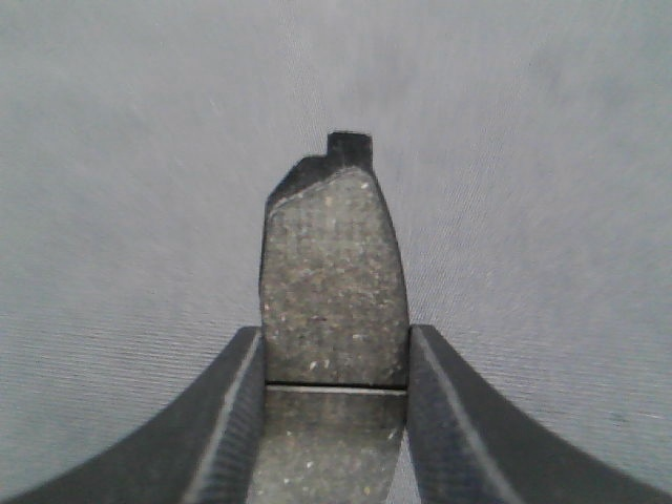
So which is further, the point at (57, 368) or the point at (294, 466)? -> The farther one is the point at (57, 368).
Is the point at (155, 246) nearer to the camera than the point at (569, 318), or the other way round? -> Going with the point at (569, 318).
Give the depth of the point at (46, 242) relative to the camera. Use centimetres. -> Estimated at 33.5 cm.
